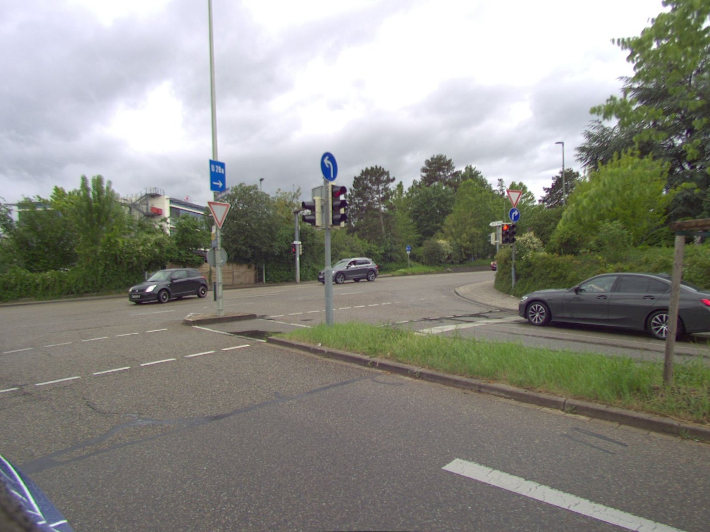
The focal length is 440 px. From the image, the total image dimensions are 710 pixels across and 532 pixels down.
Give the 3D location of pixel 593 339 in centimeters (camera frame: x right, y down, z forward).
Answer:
(522, 156, 946)

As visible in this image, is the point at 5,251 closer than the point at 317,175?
No

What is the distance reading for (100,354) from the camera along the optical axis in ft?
29.1

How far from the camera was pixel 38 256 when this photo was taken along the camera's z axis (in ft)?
106

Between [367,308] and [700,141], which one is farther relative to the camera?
[367,308]

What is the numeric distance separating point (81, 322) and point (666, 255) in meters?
21.0

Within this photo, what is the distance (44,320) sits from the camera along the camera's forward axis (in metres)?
16.9

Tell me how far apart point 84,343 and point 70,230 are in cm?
2845

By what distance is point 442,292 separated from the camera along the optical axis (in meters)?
22.9

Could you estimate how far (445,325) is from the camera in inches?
462

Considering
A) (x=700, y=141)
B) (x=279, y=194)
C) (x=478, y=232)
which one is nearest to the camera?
(x=700, y=141)

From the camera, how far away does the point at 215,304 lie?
20776 millimetres

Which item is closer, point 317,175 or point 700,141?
point 700,141

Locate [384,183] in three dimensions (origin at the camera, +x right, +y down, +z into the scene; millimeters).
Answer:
(4028, -10604, 58223)

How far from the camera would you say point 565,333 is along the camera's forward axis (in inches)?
413

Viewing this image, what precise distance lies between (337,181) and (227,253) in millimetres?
30590

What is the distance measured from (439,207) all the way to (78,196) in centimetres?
5704

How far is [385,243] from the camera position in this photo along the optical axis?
2222 inches

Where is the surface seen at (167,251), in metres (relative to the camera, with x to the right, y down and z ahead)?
(-13.29, -1.01, 32.12)

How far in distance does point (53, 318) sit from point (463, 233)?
44.0 metres

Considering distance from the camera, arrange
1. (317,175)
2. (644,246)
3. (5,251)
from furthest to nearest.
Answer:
(5,251) > (644,246) > (317,175)

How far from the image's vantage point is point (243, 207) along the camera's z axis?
3614 cm

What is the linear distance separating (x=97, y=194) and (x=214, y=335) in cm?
2530
